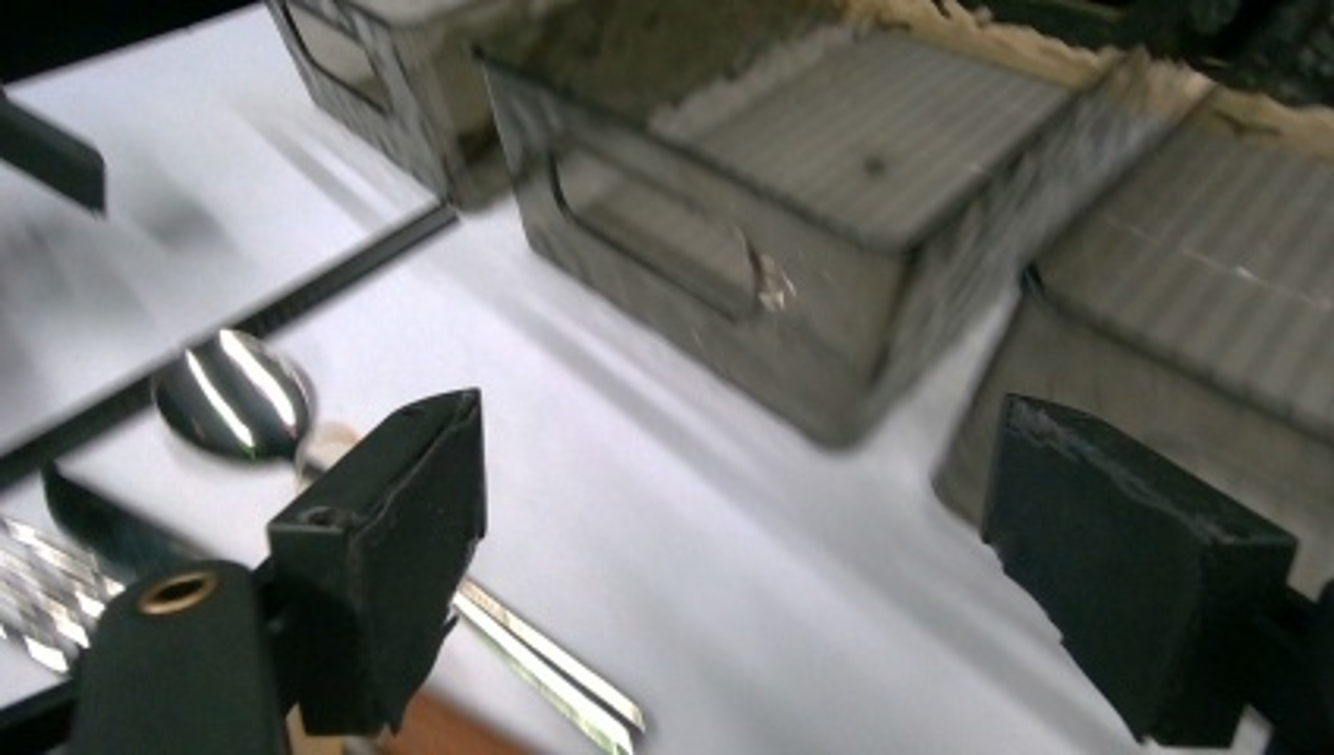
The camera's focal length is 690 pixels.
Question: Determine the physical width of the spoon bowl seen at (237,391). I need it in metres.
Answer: 0.044 m.

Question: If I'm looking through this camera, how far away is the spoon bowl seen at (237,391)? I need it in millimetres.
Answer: 204 mm.

